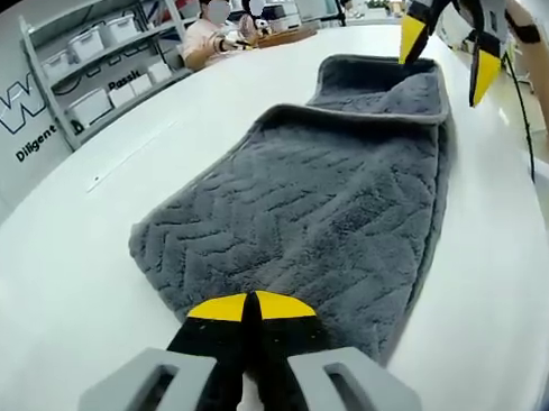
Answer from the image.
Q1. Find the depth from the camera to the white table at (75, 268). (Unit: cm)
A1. About 18.4cm

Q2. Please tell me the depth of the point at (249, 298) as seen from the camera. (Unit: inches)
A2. About 4.3in

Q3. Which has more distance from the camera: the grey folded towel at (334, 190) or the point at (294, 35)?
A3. The point at (294, 35)

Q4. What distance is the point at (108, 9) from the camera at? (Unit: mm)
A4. About 1393mm

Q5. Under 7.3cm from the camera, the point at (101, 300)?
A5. No

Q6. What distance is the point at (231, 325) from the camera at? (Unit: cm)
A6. About 7.8cm

